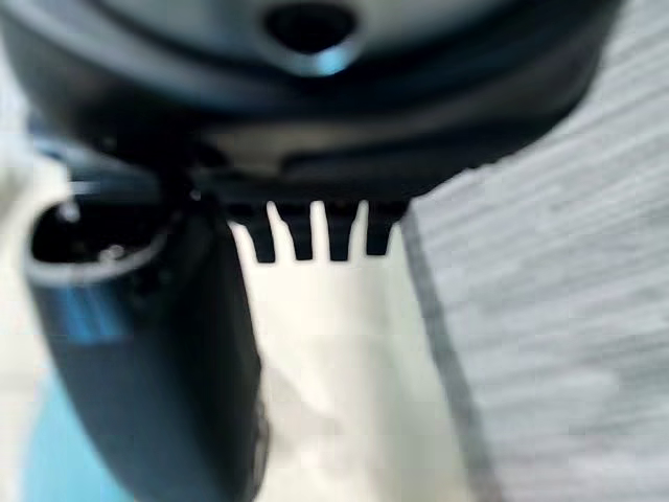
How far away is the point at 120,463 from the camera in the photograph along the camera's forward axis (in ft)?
0.33

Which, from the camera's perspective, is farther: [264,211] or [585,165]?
[585,165]

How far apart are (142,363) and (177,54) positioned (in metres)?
0.07

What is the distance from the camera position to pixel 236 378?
4.27 inches

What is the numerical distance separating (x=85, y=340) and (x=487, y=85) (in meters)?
0.09

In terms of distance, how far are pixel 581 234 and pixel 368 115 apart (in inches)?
28.15

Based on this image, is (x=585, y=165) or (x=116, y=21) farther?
(x=585, y=165)

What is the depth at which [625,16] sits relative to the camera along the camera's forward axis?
2.196ft

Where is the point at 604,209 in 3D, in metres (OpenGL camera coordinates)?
(0.504, 0.097, -0.585)

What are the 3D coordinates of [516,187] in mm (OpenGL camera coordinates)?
(413, 166, -710)

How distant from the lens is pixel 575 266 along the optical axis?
23.06 inches

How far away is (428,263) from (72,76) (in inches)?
31.25

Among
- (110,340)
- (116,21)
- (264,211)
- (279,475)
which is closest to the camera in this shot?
(116,21)

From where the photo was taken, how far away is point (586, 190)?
61.5 cm

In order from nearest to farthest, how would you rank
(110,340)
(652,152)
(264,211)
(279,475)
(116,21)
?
(116,21)
(110,340)
(264,211)
(279,475)
(652,152)

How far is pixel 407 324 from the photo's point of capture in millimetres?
508

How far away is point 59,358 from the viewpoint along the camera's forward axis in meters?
0.07

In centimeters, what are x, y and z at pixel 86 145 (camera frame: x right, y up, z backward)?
(-4.2, 2.0, -5.3)

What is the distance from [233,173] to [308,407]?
344mm

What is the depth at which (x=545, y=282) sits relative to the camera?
609mm

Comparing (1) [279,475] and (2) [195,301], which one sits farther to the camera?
(1) [279,475]

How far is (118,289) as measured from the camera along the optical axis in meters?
0.06

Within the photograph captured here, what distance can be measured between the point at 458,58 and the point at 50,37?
0.183 ft
